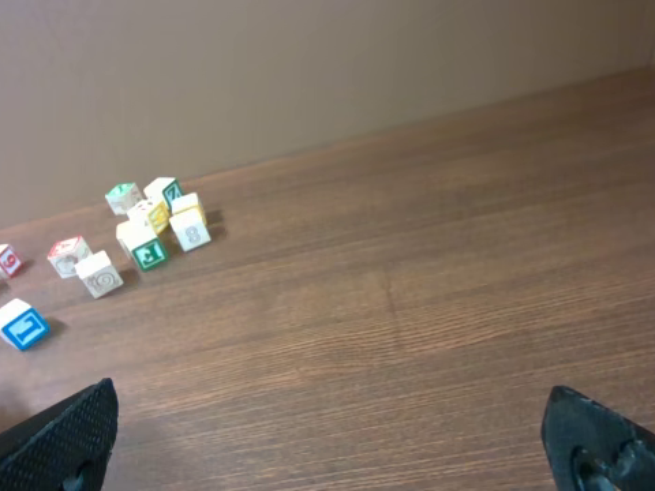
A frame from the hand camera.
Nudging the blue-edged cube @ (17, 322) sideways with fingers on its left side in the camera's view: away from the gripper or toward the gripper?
toward the gripper

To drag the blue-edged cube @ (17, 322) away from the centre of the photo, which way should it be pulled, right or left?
left

